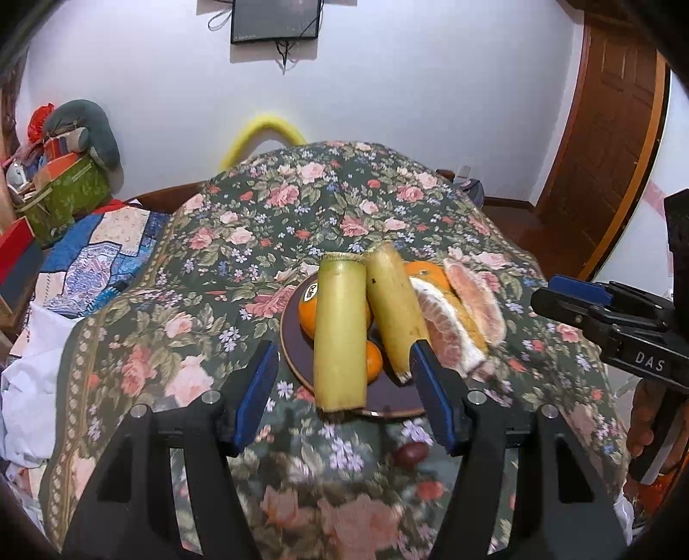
Q1. Is pixel [225, 405] more than 15 centimetres from where the picture was taken?
A1. No

Q2. Which of pixel [269, 492] or pixel [479, 331] is the shorter distance from the camera?
A2. Pixel [269, 492]

Q3. Depth to pixel [511, 385], please. [centimeters] No need to be exact. Write numbers in words.
A3. Twenty centimetres

